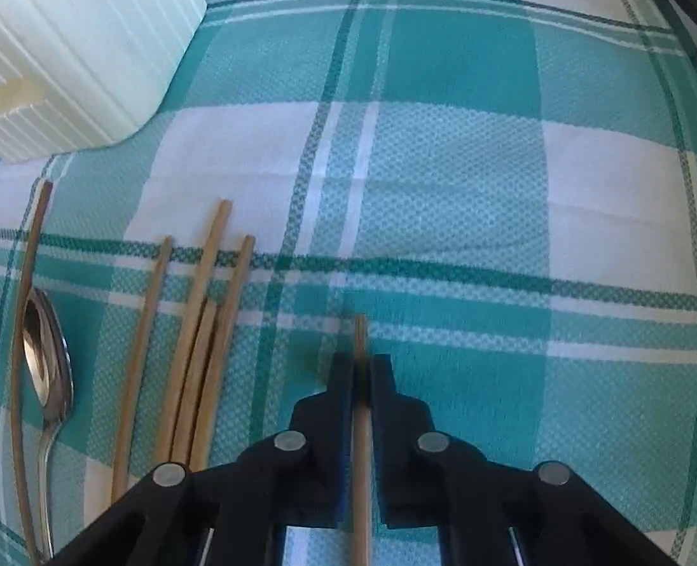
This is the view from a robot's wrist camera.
Given 40 mm, is the cream holder at (67,31) nearer the camera than that? no
Which one is deeper in the image, the surface at (399,469) or the sticks at (201,356)? the sticks at (201,356)
the surface at (27,237) further from lens than the surface at (537,308) yes
Estimate the true distance between the surface at (572,308) and the surface at (196,388). Use mm. 139 mm
How far is the surface at (572,308) from me, looking through this camera? Use mm. 124 mm
